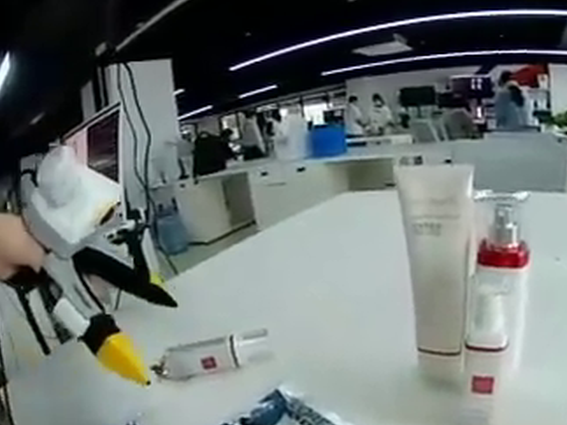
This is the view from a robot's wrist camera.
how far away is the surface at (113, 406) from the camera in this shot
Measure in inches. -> Depth: 13.3 in.
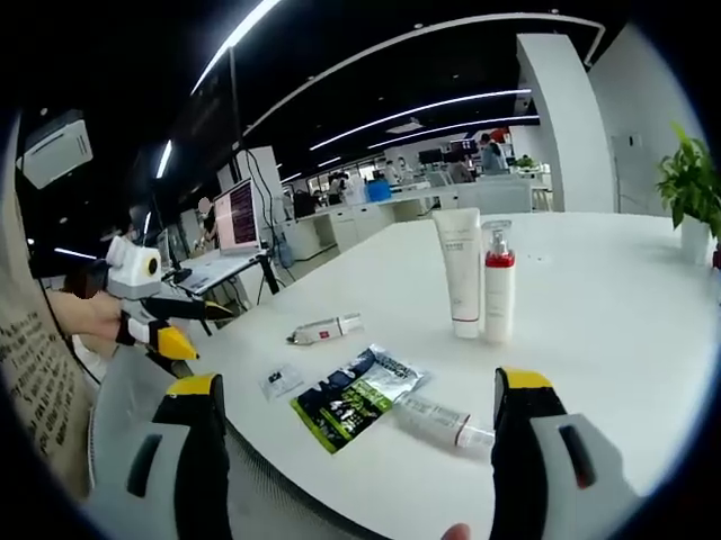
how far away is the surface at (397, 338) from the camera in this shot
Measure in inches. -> Depth: 14.5 in.
